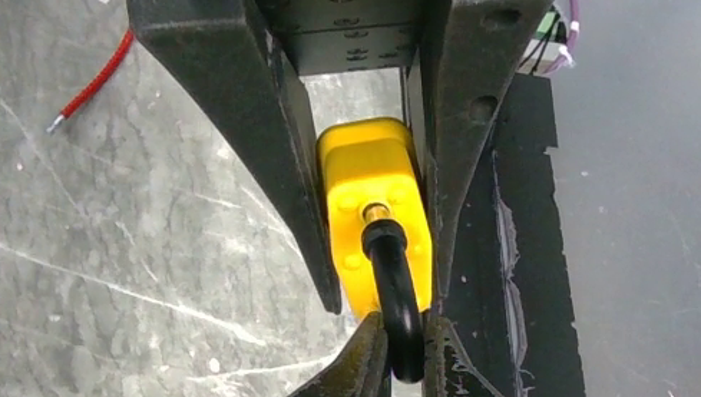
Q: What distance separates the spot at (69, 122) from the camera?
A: About 43.3 cm from the camera.
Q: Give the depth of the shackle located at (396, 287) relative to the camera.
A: I'd estimate 13.9 cm.
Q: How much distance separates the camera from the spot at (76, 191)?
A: I'd estimate 41.7 cm.
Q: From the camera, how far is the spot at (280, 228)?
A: The spot at (280, 228) sits about 43.4 cm away.
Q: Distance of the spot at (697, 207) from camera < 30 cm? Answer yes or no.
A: No
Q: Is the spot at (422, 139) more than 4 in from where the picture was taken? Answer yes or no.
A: Yes
